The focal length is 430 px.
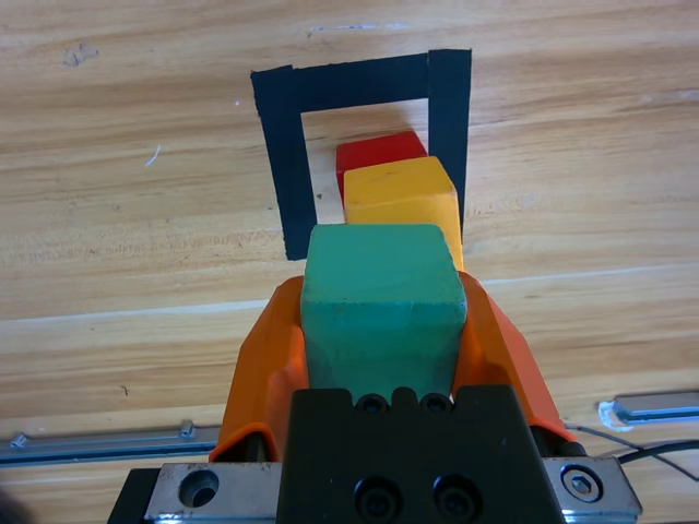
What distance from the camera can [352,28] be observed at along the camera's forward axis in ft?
0.627

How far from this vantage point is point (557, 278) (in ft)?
0.862

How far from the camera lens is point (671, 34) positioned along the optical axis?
19.3 cm

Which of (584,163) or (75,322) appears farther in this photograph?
(75,322)

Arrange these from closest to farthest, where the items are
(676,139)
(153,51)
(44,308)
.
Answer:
(153,51), (676,139), (44,308)

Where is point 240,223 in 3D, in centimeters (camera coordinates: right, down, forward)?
(-6.0, -2.4, 24.2)

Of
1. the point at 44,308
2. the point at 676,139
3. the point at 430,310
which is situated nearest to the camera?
the point at 430,310

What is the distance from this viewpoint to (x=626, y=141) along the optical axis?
0.716 ft

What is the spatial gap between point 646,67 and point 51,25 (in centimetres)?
27.3

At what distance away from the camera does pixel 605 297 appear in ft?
0.888

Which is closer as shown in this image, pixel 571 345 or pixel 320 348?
pixel 320 348

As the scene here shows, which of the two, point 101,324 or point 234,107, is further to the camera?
point 101,324

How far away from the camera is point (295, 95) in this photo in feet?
0.676

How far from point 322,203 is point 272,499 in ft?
0.591

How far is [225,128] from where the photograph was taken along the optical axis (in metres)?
0.214

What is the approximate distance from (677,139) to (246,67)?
219 mm

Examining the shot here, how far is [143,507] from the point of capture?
0.233 ft

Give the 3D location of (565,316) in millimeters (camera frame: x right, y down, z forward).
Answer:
(141, 33, 278)

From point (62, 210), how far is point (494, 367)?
244 mm

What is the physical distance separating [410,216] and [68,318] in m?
0.244

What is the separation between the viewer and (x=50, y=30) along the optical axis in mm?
190

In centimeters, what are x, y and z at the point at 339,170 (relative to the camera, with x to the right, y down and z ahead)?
(-0.4, -4.2, 19.1)
